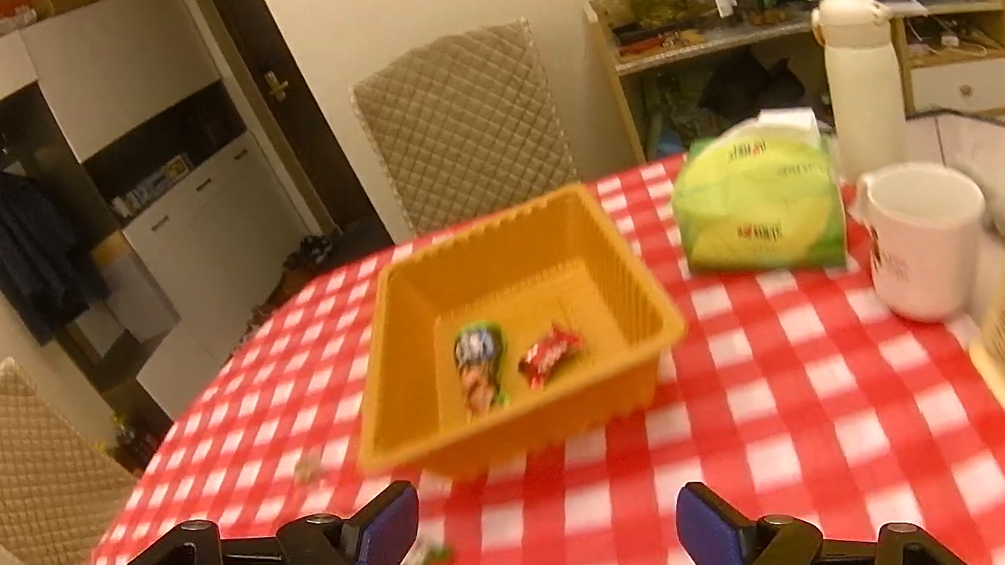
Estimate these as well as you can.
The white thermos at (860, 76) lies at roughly 37.8 cm from the camera.
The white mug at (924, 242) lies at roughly 28.6 cm from the camera.
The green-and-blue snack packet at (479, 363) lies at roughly 44.3 cm from the camera.
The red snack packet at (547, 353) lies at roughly 42.9 cm from the camera.
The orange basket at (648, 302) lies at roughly 36.0 cm from the camera.
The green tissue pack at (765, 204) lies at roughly 38.8 cm from the camera.
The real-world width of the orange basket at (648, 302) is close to 21.9 cm.
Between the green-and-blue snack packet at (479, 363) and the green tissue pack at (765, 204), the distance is 25.1 cm.
